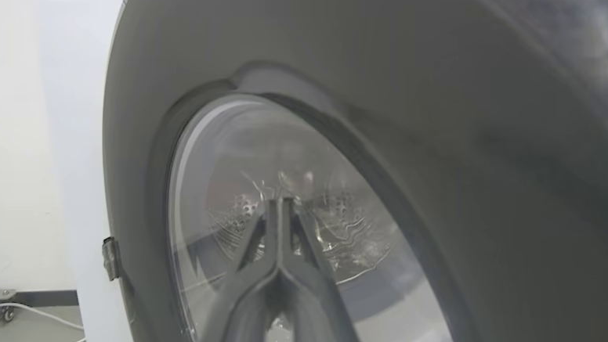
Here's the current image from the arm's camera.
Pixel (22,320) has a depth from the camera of 39.5 in.
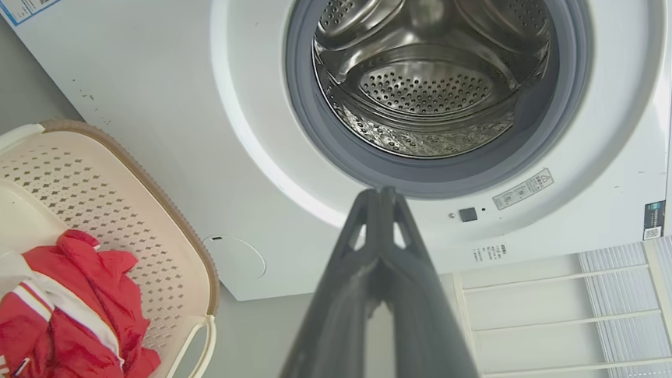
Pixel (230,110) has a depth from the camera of 19.6 in.
